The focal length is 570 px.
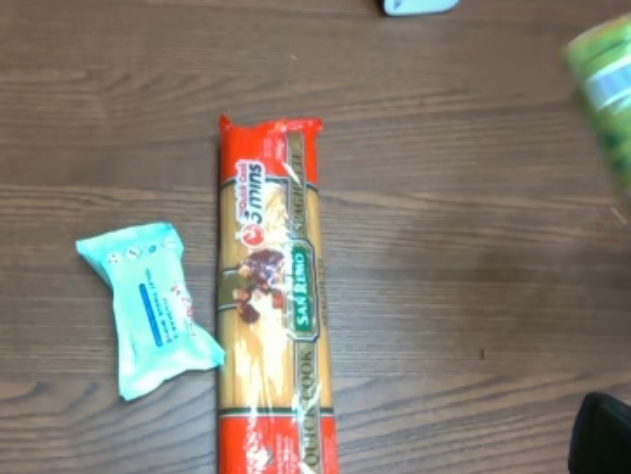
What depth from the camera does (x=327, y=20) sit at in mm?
586

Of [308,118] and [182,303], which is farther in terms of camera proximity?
[308,118]

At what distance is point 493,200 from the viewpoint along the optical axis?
1.775 feet

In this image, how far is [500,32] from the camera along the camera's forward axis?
0.627 m

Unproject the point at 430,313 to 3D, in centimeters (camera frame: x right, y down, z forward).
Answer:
(9.5, 6.4, 48.5)

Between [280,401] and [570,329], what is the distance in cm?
26.6

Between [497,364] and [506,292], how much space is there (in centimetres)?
6.4

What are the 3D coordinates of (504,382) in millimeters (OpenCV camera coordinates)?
(151, 117, 475)

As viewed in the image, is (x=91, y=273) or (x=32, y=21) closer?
(x=91, y=273)

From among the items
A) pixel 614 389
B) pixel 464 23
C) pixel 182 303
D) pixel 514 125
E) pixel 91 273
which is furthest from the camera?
pixel 464 23

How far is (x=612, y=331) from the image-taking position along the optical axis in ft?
1.686

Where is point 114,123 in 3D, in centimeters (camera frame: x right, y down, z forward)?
(-18.0, -10.2, 49.1)

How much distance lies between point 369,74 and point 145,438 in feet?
1.283

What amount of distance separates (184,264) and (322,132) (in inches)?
7.17

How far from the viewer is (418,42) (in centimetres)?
59.8

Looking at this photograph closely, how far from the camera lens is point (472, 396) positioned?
1.527ft

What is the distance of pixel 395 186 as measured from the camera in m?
0.525

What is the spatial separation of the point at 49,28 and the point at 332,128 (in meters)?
0.287

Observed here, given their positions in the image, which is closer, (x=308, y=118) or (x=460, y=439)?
(x=460, y=439)

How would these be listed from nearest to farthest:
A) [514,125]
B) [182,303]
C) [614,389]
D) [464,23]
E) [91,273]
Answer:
[182,303], [91,273], [614,389], [514,125], [464,23]

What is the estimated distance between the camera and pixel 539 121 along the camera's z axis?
0.589 metres

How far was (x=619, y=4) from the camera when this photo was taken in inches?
26.88

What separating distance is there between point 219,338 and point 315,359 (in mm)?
73
